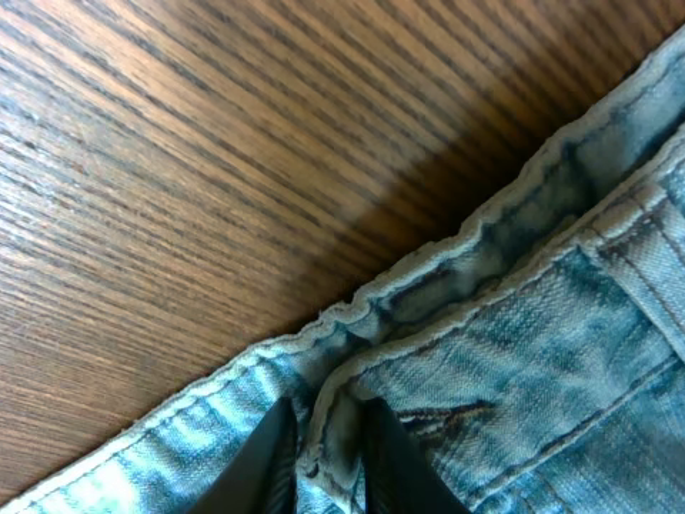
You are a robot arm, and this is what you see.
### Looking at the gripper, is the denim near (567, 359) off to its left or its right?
right

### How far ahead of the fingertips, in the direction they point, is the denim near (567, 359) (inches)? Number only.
0.4

